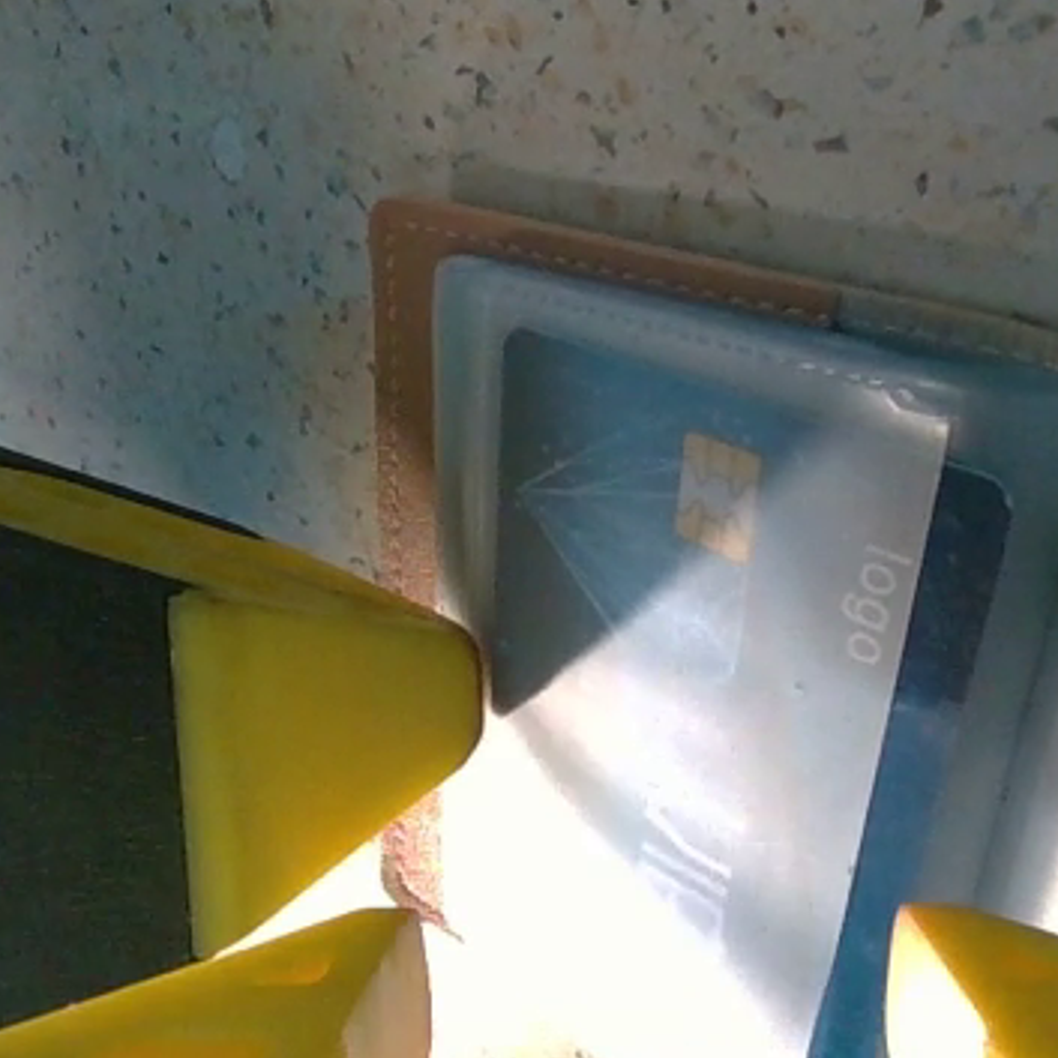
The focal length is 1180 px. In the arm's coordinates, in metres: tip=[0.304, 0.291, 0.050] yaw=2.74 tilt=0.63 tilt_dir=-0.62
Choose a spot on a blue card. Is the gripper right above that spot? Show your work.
Blue card: at (729, 669)
Where the gripper would land: (810, 819)
Gap right in the image ≈ -0.009 m
Gap up in the image ≈ 0.014 m
Image right, in the arm's axes = (cos(yaw), sin(yaw)) = (cos(2.74), sin(2.74)) = (-0.920, 0.391)
Image up, in the arm's axes = (-sin(yaw), cos(yaw)) = (-0.391, -0.920)
Move = gap right × image right + gap up × image up = -0.009 × (-0.920, 0.391) + 0.014 × (-0.391, -0.920) = (0.003, -0.016) m
New position = tip + move = (0.304, 0.291) + (0.003, -0.016) = (0.307, 0.275) m
Distance to move = √(0.003² + (-0.016)²) = 0.016 m
Lined up (within 0.02 m)? 0.016 < 0.02, so yes
